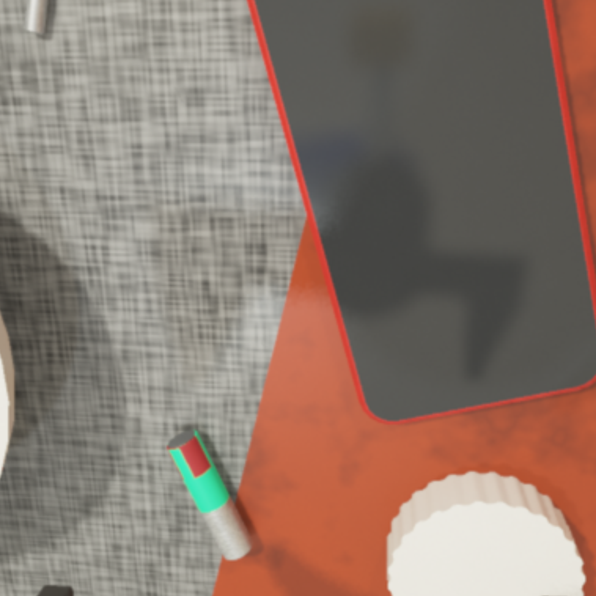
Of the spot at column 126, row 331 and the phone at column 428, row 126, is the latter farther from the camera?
nope
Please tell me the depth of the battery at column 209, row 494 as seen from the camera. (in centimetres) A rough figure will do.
around 22 cm
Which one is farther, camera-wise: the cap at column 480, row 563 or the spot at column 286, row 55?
the cap at column 480, row 563
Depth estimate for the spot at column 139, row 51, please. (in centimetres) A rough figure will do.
around 19 cm
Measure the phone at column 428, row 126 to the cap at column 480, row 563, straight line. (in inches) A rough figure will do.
around 5 in
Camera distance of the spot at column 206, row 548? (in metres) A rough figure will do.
around 0.24 m
